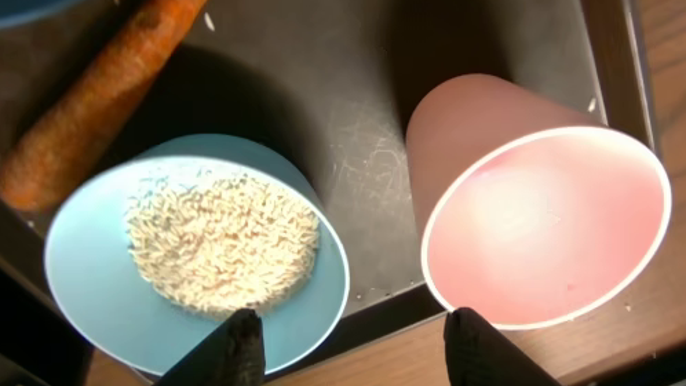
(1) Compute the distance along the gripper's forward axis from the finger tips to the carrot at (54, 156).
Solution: 3.4 inches
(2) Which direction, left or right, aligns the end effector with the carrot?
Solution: left
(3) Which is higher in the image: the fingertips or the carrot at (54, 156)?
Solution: the carrot at (54, 156)
